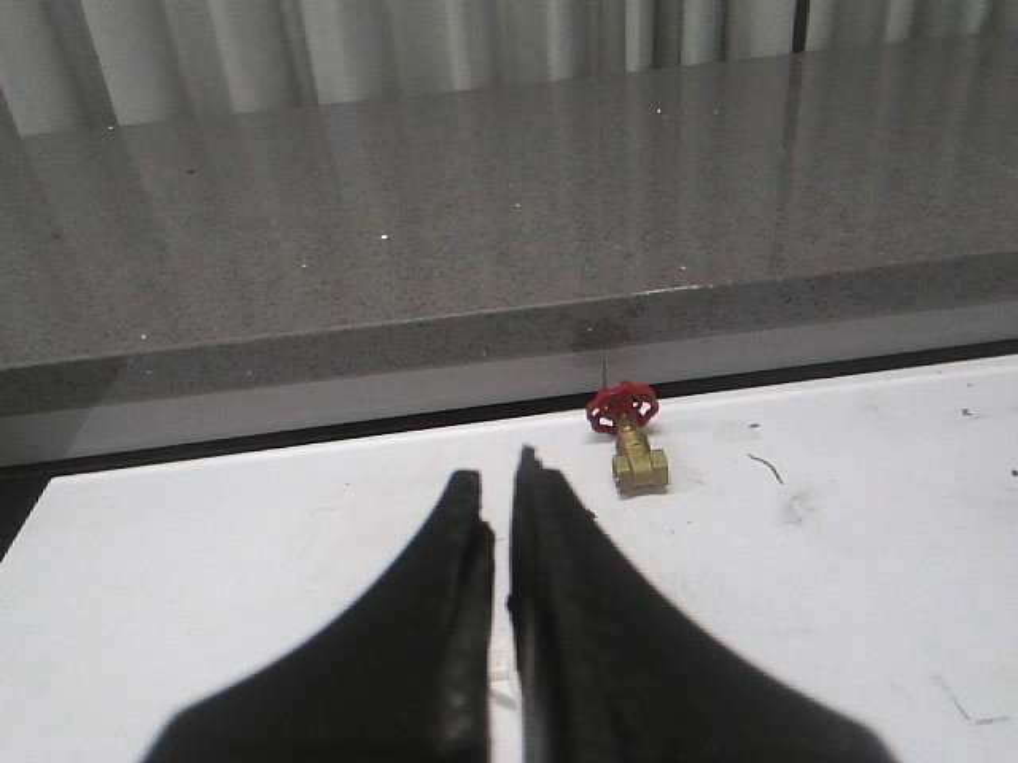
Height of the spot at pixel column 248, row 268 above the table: 95 mm
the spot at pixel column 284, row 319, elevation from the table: 94 mm
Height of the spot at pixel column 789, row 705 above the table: 299 mm
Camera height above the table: 358 mm
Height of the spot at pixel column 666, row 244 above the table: 95 mm
